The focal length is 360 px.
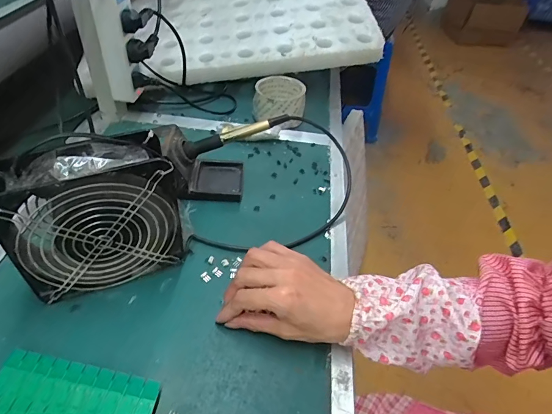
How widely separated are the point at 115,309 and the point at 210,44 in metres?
0.528

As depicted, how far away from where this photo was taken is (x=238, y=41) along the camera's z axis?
0.674 meters

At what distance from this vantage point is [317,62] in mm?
667

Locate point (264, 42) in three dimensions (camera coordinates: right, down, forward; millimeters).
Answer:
(-23, -300, 666)

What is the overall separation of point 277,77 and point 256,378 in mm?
494

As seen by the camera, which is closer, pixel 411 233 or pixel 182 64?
pixel 182 64

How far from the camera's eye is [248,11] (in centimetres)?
73.0

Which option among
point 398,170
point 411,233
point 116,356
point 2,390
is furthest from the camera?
point 398,170

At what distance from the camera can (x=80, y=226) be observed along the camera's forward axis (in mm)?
308

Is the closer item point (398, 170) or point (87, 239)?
point (87, 239)

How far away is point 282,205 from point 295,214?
0.072ft

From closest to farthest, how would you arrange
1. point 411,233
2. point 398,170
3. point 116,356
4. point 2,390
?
1. point 2,390
2. point 116,356
3. point 411,233
4. point 398,170

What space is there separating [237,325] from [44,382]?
17.1 centimetres

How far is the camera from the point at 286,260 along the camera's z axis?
1.143ft

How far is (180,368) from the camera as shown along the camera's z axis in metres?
0.336

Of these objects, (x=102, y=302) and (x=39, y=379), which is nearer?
(x=39, y=379)

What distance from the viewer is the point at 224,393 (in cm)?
31.9

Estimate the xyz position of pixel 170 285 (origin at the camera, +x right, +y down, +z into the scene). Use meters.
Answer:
(-0.115, 0.085, 0.388)

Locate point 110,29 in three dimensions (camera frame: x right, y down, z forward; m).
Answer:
(-0.230, -0.247, 0.492)

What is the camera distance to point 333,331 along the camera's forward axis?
33.1 centimetres

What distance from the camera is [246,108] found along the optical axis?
65.8 cm

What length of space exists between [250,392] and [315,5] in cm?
72.0

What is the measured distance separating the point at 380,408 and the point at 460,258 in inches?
49.86
